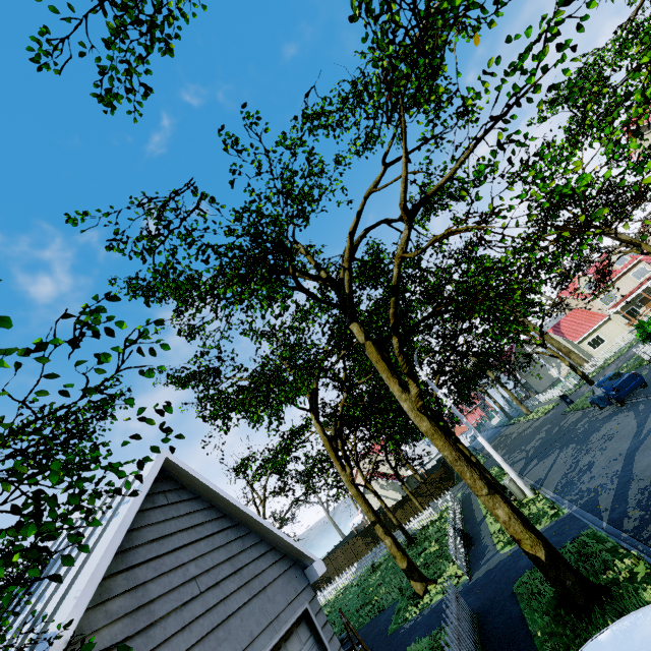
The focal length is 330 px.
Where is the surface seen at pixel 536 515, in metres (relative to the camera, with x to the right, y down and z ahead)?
(8.13, 7.30, 12.53)

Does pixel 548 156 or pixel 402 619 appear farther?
pixel 402 619

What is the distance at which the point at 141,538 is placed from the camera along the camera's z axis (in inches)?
197

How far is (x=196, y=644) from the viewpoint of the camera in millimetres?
4602

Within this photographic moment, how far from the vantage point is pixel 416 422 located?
8328 mm

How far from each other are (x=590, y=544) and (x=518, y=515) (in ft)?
9.68

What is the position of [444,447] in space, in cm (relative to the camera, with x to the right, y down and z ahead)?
(287, 294, 788)

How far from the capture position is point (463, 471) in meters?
7.61

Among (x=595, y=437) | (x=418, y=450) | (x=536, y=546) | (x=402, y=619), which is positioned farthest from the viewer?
(x=418, y=450)

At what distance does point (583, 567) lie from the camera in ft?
25.4

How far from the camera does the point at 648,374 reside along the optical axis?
18.7m

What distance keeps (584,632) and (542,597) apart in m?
1.98

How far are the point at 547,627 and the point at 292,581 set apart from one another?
17.6 feet

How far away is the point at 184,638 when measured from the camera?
14.8 ft

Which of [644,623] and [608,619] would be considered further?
[608,619]

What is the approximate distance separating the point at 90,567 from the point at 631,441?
55.2ft

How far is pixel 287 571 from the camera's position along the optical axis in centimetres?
711

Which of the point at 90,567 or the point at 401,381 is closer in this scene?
the point at 90,567

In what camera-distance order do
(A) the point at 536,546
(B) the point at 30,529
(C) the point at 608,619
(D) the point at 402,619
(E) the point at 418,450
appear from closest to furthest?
(B) the point at 30,529, (C) the point at 608,619, (A) the point at 536,546, (D) the point at 402,619, (E) the point at 418,450

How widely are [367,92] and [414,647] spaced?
54.4ft

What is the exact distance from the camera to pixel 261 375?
15.1 metres

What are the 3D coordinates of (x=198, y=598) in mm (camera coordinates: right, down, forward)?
(-1979, 4267, 5086)

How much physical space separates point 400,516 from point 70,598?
3966 cm
